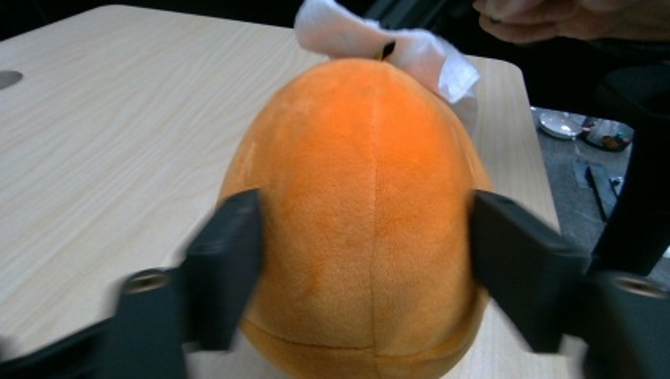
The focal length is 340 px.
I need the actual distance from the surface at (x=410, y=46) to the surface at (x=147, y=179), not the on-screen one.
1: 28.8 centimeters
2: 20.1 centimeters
2
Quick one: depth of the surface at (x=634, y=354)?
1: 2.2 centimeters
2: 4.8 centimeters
2
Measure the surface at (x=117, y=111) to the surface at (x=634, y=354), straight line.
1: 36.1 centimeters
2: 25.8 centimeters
1
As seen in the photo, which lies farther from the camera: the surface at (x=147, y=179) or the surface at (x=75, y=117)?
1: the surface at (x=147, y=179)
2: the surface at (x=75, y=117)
2
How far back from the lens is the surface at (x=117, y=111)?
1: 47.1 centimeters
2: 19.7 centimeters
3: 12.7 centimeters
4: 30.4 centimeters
4
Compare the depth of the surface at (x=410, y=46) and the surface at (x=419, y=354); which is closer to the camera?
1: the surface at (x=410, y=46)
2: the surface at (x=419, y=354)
2
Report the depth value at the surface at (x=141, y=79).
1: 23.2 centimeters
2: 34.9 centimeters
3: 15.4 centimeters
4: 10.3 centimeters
2
